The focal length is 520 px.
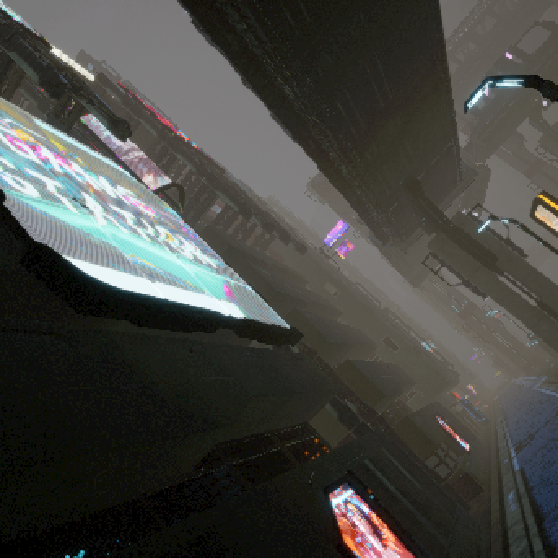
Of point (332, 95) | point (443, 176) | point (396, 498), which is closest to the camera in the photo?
point (396, 498)

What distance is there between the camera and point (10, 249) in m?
7.16

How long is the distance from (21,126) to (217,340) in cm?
705

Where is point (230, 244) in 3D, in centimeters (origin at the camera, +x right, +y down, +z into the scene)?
(-219, -130, 2267)

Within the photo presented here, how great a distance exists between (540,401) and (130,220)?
24863 millimetres

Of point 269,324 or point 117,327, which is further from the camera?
point 269,324

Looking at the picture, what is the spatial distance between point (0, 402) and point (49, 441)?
0.56m

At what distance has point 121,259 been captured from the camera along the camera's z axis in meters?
9.37

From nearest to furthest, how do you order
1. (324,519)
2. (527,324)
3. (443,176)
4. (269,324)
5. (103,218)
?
(324,519)
(103,218)
(269,324)
(527,324)
(443,176)

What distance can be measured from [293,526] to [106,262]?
5191 millimetres

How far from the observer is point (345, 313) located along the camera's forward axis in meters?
39.2

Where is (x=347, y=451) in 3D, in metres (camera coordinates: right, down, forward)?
(1.38, 3.58, 10.45)

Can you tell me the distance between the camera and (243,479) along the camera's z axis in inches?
359

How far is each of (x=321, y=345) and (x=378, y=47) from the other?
10002 millimetres

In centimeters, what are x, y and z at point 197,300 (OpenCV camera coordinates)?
(-173, 49, 1075)

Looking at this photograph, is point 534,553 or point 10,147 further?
point 10,147

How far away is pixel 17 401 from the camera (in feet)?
15.0

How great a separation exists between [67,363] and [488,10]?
7707 centimetres

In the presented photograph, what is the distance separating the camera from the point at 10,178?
877 centimetres

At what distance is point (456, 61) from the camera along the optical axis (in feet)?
233

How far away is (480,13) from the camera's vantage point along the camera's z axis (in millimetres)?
72955

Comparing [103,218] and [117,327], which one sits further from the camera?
[103,218]

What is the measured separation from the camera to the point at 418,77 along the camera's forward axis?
1930cm
